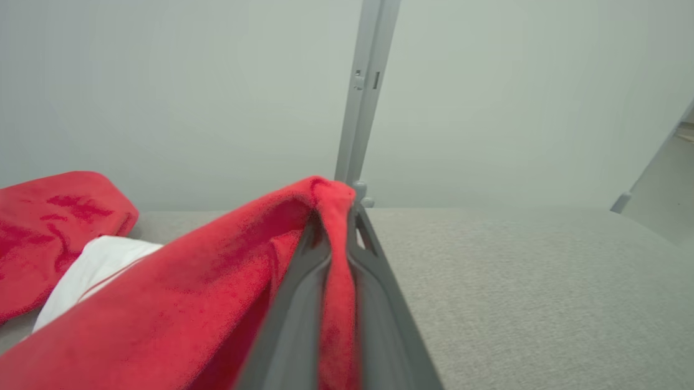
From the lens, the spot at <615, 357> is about 279 mm away.
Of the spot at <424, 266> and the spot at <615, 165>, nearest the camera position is the spot at <424, 266>.
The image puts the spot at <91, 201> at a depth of 272 mm.
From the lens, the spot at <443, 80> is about 658 mm away.
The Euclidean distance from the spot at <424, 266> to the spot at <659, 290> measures 313 mm.
